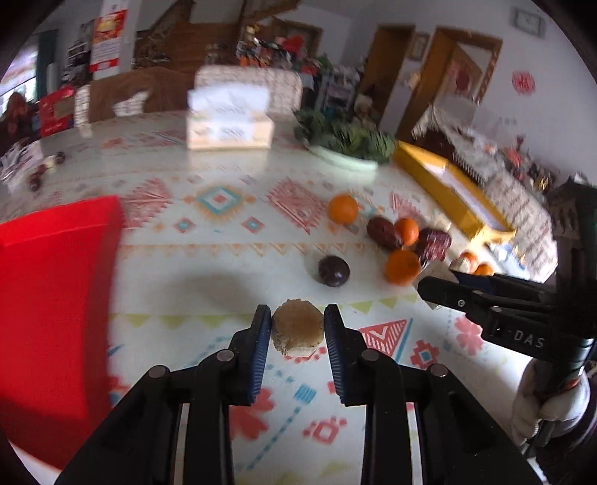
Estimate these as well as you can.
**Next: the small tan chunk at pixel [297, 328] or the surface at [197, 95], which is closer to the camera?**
small tan chunk at pixel [297, 328]

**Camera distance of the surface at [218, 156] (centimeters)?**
31.6

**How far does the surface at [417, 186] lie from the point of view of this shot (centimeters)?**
43.0

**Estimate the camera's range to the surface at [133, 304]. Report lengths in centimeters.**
14.0

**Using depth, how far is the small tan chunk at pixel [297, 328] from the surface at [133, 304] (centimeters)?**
12.9

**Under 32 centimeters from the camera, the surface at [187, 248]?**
Yes

